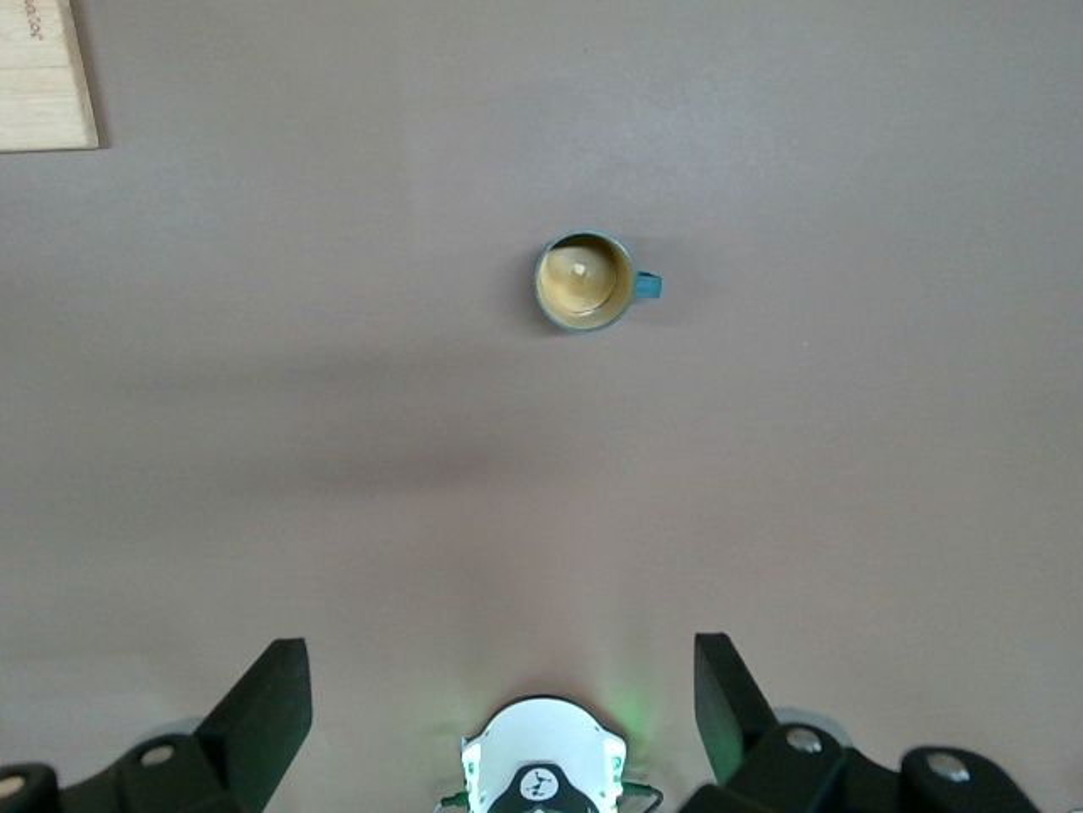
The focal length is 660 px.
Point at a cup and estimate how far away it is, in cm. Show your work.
Pixel: (588, 283)
Opposite edges: (565, 233), (616, 319)
Span in pixels = √((616 − 565)² + (319 − 233)²) = 100 px
Real span ≈ 9.1 cm
Distance from the camera = focal length × real span / span in pixels = 660 × 9.1 / 100 = 60.1 cm
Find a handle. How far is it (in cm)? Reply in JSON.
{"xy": [648, 283], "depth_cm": 59.1}
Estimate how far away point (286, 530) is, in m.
0.687
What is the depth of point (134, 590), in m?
0.708
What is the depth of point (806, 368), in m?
0.635
